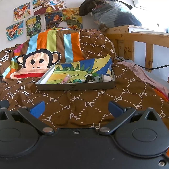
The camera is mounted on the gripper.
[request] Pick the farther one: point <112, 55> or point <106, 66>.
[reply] point <112, 55>
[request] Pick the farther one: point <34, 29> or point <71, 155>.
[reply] point <34, 29>
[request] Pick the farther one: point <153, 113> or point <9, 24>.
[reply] point <9, 24>
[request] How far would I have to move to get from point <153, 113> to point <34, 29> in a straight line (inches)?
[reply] 99.1
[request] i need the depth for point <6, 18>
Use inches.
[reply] 62.3
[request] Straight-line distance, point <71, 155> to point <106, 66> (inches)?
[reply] 26.9
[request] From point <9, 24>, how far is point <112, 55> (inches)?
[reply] 106.4
